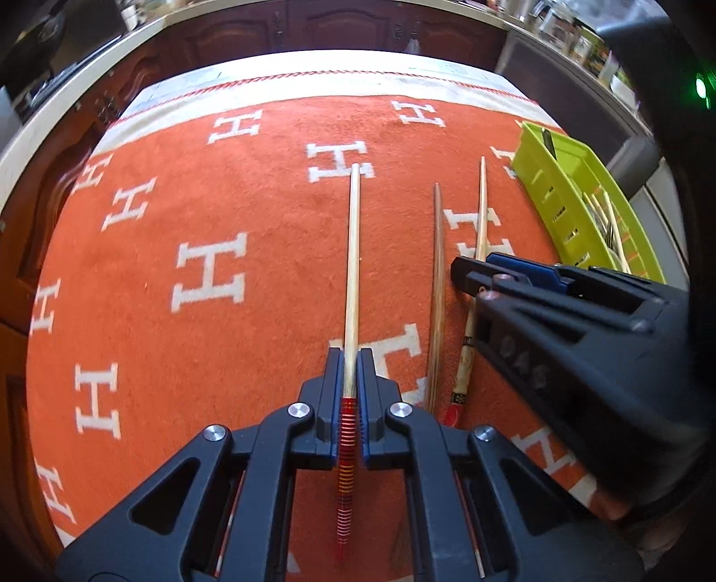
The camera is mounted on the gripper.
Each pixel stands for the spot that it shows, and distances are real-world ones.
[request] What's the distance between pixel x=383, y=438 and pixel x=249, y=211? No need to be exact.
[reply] approx. 6 inches
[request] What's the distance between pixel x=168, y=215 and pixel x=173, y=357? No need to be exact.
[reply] approx. 4 inches
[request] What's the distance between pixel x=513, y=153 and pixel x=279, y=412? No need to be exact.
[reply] approx. 12 inches
